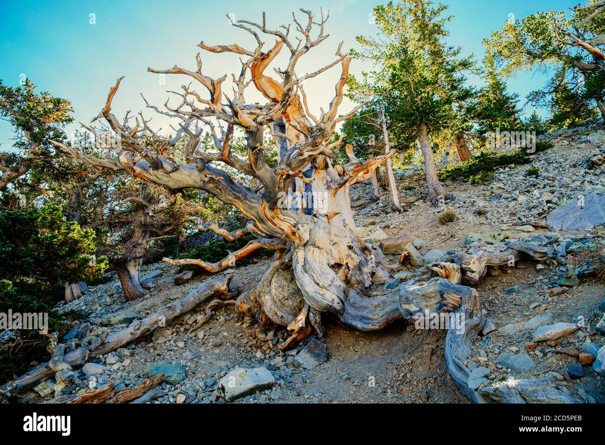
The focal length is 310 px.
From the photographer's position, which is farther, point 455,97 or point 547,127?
point 547,127

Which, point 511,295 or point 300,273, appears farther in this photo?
point 300,273

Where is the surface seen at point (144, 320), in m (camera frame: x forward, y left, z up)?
(6.72, 3.37, -2.11)

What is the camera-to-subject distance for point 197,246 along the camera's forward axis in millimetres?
12969

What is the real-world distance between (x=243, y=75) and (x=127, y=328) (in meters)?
5.47

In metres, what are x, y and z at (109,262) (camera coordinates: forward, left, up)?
(10.67, 6.56, -1.35)

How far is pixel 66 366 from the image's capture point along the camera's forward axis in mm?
5074

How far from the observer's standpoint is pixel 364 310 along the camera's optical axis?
18.9 feet

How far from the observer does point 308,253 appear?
6.48 metres

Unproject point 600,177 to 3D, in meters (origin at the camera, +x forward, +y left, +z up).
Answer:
(10.86, -10.30, 1.55)

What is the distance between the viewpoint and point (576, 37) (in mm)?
7367

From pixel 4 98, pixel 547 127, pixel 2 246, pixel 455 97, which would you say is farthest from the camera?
pixel 547 127

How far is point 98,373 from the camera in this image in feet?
17.1

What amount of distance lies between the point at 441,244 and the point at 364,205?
8.93m

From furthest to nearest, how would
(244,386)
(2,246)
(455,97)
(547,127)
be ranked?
(547,127) → (455,97) → (2,246) → (244,386)

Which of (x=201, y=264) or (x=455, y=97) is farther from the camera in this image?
(x=455, y=97)

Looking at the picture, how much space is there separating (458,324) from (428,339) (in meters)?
0.79

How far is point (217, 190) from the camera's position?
21.1 ft

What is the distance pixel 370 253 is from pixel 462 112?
1297 centimetres

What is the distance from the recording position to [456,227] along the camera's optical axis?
405 inches

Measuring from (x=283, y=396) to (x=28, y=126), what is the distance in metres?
12.6

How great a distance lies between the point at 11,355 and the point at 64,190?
28.1 feet

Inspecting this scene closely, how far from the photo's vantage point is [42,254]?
6402 millimetres
